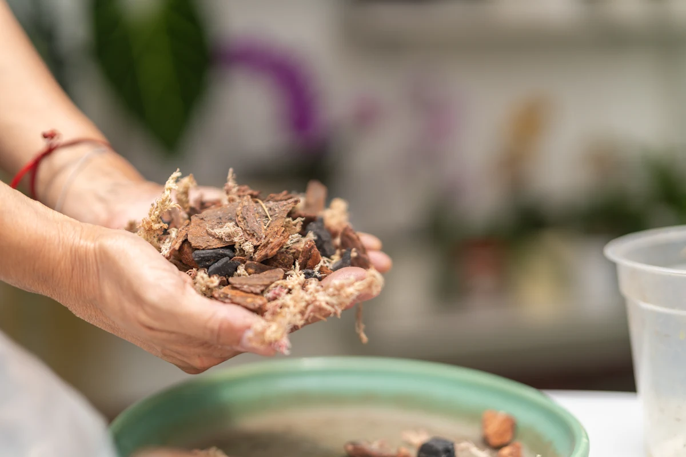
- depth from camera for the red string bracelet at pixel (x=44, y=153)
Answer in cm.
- Close to 53.9 cm.
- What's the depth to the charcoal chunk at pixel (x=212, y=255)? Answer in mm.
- Looks like 446 mm.
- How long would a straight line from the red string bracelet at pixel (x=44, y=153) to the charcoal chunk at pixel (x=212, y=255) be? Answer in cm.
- Roughly 15.7 cm in a straight line.
